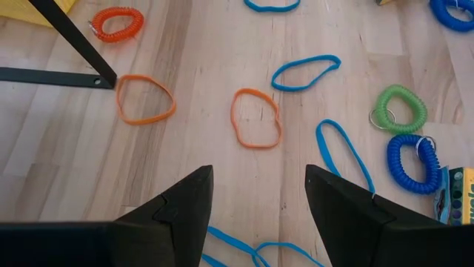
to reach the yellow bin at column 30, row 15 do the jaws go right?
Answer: no
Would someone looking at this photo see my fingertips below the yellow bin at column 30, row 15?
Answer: yes
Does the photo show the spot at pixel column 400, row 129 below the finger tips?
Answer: no
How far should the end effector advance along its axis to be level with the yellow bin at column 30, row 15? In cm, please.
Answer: roughly 20.3 centimeters
